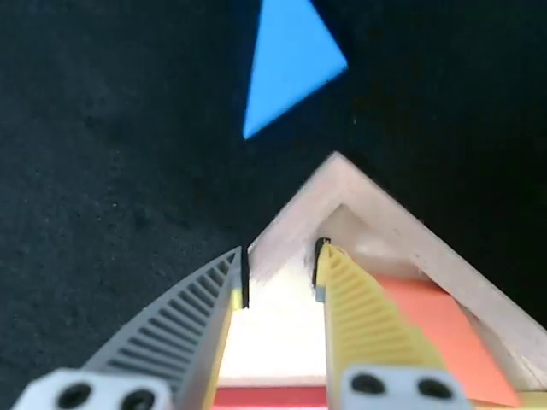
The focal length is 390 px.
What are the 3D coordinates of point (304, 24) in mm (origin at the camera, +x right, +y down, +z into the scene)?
(11, -47, 103)

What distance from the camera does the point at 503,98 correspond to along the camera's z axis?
0.108m

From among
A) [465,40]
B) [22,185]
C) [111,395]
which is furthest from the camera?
[22,185]

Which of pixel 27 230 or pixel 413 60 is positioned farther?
pixel 27 230

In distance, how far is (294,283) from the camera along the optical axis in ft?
0.456

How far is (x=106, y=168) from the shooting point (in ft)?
0.414

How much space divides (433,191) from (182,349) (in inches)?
3.32

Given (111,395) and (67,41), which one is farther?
(67,41)

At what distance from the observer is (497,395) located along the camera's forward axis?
128mm

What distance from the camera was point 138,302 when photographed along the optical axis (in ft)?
0.466

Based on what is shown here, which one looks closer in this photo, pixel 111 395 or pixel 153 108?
pixel 111 395

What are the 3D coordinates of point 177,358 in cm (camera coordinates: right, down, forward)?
(-1.8, 3.4, 8.3)

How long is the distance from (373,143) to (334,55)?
1.08 inches

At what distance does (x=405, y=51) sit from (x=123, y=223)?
10.2 centimetres

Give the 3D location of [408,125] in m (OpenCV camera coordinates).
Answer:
(0.042, -0.022, 0.113)

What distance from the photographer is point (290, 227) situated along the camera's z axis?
12.7 centimetres

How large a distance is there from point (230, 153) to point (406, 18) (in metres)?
0.061

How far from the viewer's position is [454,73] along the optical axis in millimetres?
107

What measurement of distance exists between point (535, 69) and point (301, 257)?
0.087 metres

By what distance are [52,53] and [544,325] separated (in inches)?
6.99

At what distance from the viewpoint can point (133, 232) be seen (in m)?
0.133

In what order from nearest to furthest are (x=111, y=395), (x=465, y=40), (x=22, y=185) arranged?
(x=111, y=395)
(x=465, y=40)
(x=22, y=185)

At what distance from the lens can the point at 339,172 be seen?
118 millimetres
